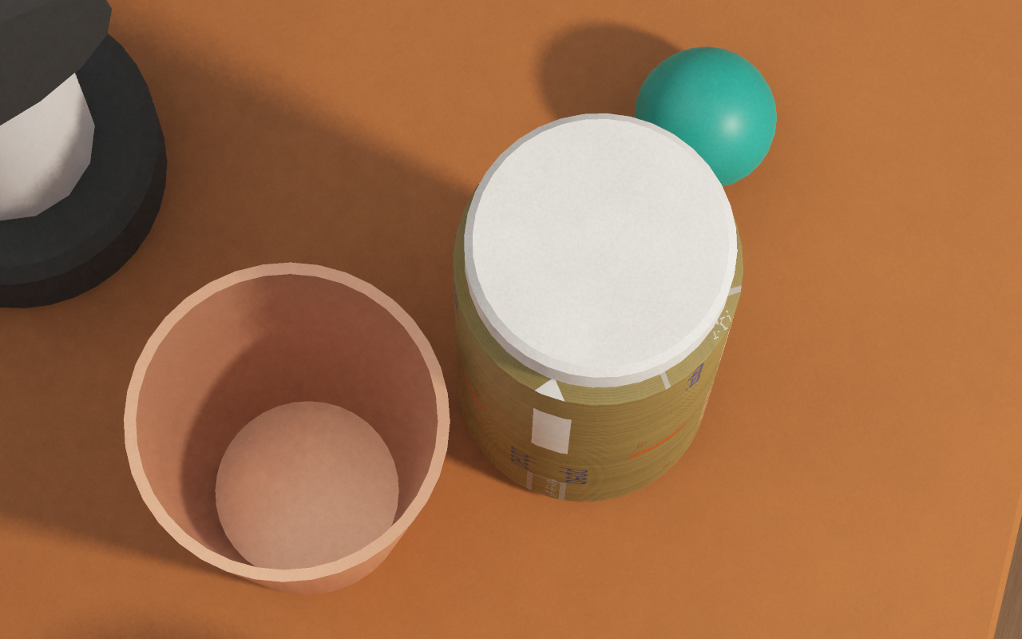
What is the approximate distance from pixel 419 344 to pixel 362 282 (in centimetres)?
2.2

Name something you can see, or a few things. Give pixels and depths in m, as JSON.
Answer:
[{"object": "cup", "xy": [287, 426], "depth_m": 0.926}, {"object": "jar", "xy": [592, 304], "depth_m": 0.781}]

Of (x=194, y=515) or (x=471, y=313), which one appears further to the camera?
(x=194, y=515)

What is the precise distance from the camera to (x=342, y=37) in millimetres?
957

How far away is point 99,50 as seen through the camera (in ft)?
3.02

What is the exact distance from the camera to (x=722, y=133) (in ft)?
2.99

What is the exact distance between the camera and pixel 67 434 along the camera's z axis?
0.93 metres

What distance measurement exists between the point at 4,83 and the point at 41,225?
136 millimetres

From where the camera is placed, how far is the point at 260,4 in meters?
0.96

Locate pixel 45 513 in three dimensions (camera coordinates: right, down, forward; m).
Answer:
(-0.129, 0.054, 0.924)

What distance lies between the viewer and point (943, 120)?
953mm

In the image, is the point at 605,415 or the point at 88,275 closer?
the point at 605,415

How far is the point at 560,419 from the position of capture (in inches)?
32.19

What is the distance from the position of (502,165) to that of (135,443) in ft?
0.39

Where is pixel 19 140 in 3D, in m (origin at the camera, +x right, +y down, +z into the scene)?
(-0.125, -0.045, 0.848)

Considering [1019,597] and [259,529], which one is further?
[1019,597]

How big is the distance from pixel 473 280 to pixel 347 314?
0.08 metres

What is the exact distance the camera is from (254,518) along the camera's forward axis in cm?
92.0
